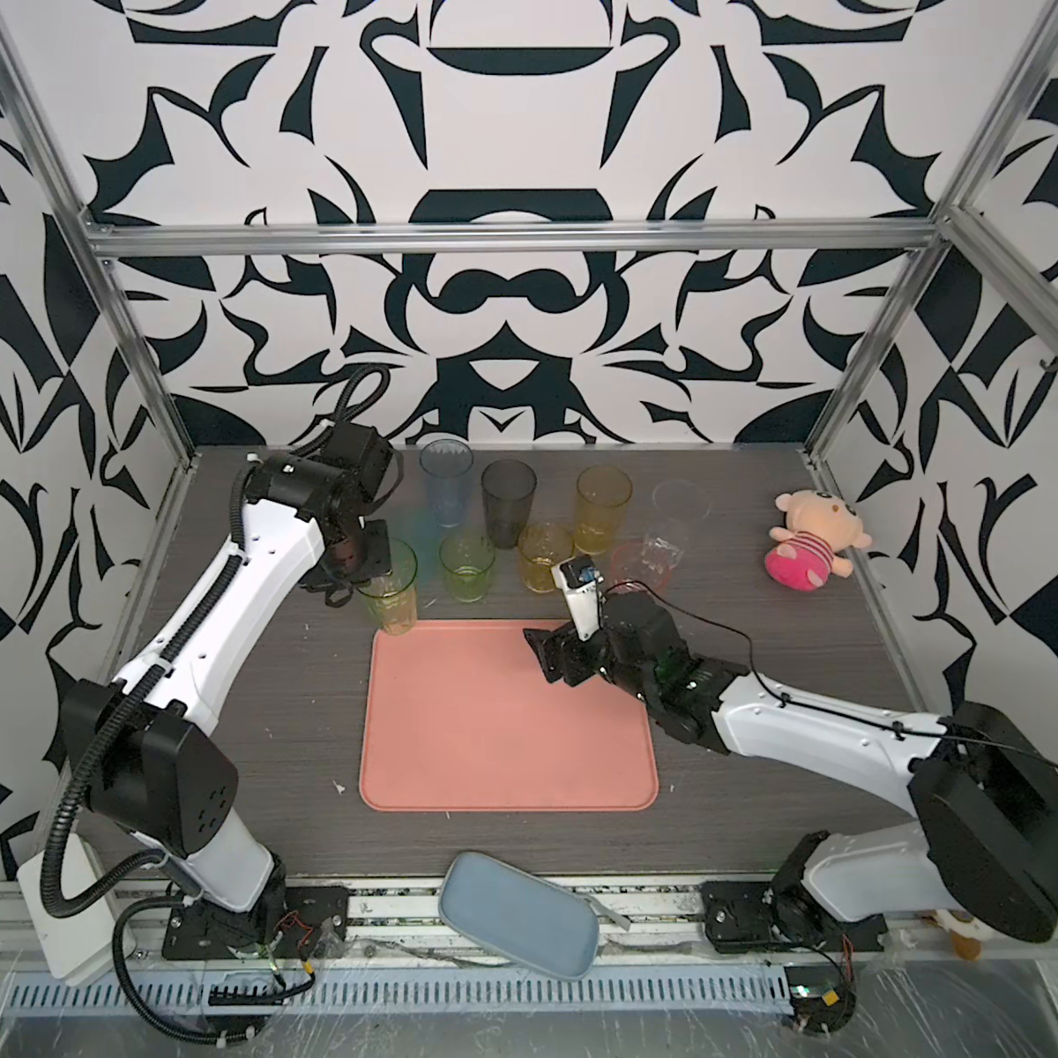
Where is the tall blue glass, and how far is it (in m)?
(446, 463), 1.066 m
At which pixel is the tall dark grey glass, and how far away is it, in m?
(509, 487), 1.020 m
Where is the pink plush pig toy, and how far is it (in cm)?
(819, 533), 104.1 cm
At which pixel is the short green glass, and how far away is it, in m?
(464, 556), 1.051 m
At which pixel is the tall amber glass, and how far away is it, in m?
(602, 490), 1.004 m
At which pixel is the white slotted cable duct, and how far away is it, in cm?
(376, 989), 71.6 cm
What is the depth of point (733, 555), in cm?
106.5
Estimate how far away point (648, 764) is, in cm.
86.4
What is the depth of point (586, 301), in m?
1.070
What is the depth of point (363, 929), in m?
0.756
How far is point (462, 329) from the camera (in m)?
1.102
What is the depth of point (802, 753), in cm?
55.2
